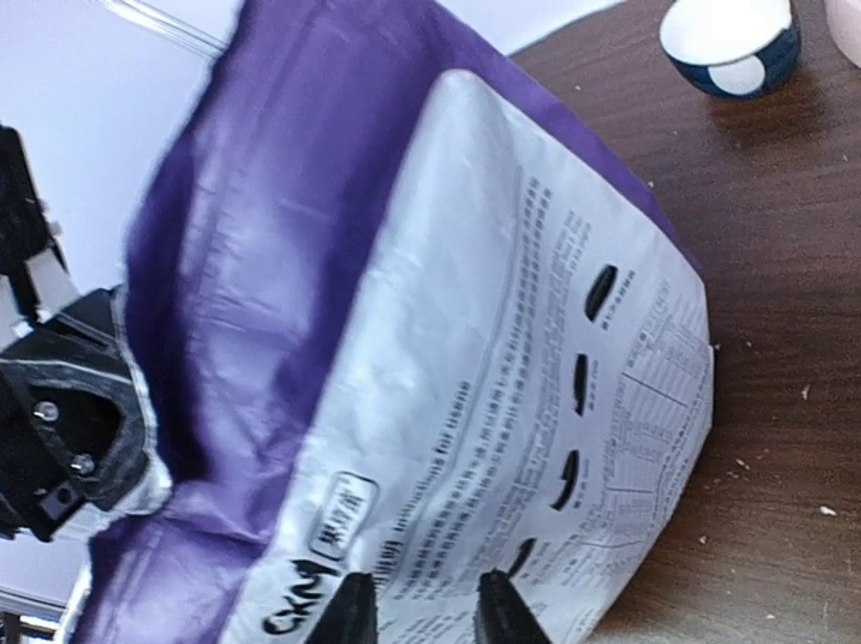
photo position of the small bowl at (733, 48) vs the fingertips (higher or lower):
higher
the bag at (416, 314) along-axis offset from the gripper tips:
3 cm
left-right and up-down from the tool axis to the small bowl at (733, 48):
22 cm to the right, then 18 cm up
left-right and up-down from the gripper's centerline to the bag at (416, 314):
0 cm to the left, then 5 cm up
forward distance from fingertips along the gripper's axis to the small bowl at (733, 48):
25 cm
